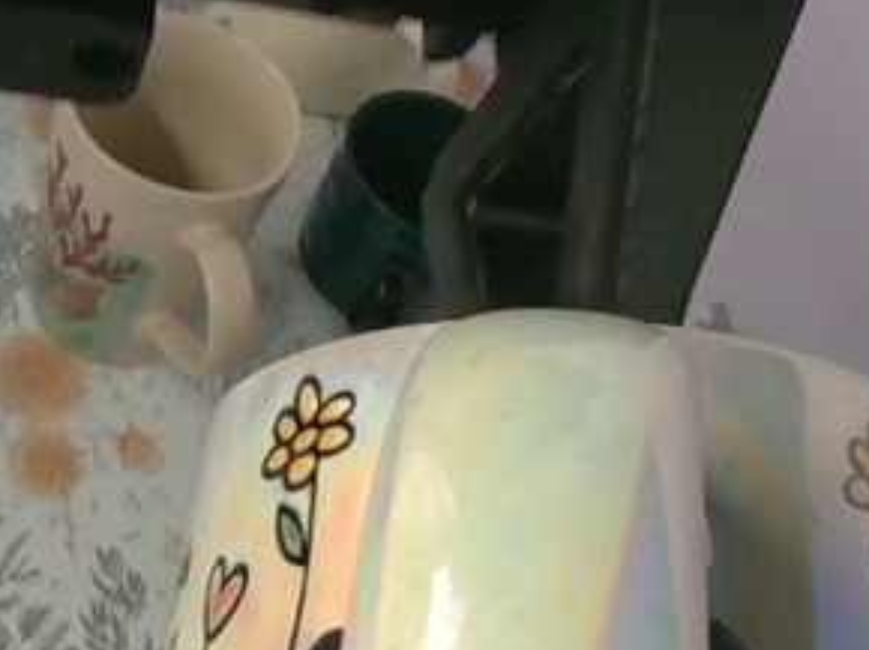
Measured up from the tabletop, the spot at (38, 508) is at 0mm.
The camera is 504mm above the tabletop.
